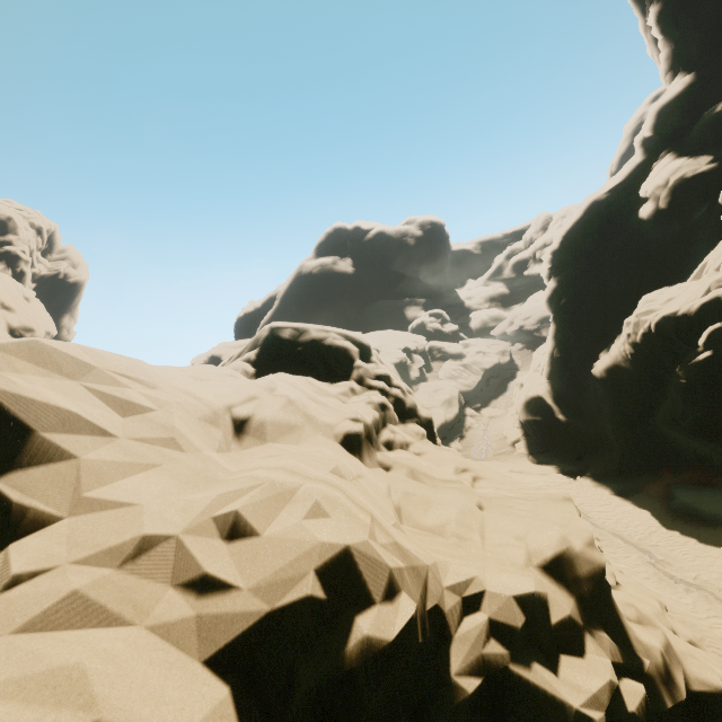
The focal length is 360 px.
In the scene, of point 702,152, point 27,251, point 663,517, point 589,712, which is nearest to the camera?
point 589,712

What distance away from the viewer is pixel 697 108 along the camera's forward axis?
22.8 m

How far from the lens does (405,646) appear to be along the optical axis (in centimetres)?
363

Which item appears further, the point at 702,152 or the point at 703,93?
the point at 703,93

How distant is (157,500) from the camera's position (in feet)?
12.1

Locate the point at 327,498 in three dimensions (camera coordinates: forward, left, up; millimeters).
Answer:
(4188, 386, -1590)

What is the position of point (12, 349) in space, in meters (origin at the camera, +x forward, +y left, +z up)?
(4.02, 3.88, 0.13)

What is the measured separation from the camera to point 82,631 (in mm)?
2646

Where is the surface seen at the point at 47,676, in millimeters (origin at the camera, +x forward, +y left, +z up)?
(2322, 2014, -2028)

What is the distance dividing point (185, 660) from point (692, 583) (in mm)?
19750

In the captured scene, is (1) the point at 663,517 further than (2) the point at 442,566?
Yes

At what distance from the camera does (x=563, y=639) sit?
499 centimetres

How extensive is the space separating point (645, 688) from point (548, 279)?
33.3m

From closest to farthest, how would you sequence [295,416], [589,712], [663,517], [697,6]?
1. [589,712]
2. [295,416]
3. [663,517]
4. [697,6]

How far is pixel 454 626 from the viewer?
15.2 feet

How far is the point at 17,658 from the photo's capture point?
93.4 inches

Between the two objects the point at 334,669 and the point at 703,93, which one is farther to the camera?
the point at 703,93

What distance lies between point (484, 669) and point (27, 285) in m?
78.8

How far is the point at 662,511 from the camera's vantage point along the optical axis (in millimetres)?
19422

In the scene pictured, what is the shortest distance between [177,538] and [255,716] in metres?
1.53

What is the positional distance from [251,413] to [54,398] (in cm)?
273

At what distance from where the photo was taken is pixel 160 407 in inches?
200

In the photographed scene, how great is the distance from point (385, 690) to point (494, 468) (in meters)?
30.3
